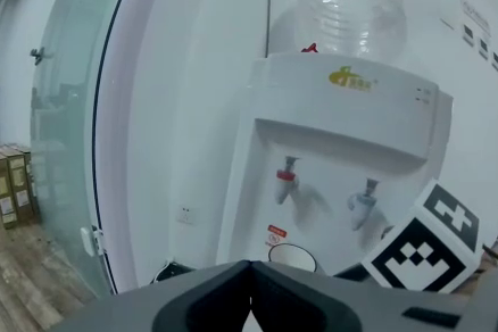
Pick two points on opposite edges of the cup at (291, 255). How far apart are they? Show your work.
Real size ≈ 8.6 cm
Edge pixels: (269, 249), (317, 262)
Apparent size = √((317 - 269)² + (262 - 249)²) = 50 px
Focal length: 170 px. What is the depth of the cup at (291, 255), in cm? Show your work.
Distance = focal length × real size / apparent size = 170 × 8.6 / 50 = 29.2 cm
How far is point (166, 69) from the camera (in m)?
0.43
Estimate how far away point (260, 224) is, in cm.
31.0
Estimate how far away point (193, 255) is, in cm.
67.3
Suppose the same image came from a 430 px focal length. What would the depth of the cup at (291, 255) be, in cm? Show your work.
Distance = focal length × real size / apparent size = 430 × 8.6 / 50 = 74.0 cm
